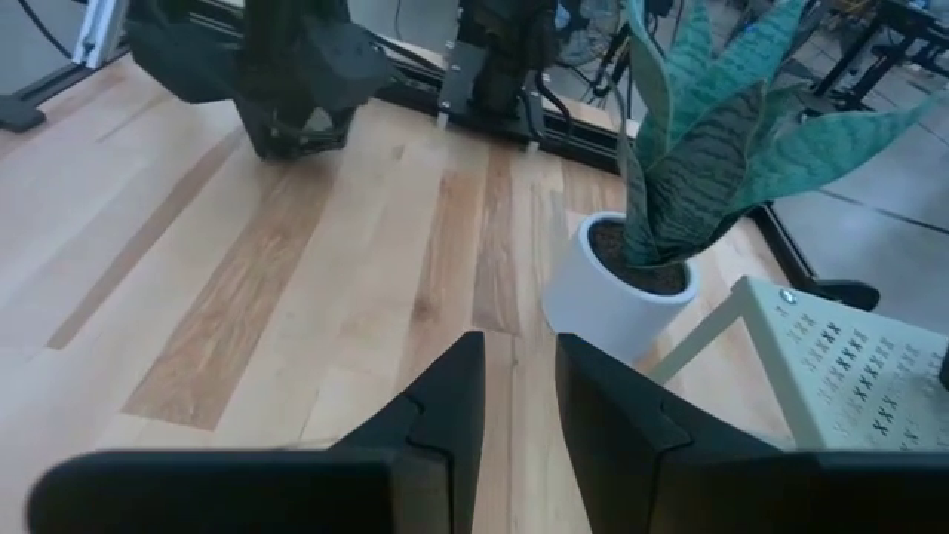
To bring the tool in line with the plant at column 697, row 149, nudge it right.
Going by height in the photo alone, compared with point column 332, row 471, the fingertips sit higher.
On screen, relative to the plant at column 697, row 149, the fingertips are lower.
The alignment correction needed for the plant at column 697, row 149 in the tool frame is 0.099 m to the right and 0.030 m up.
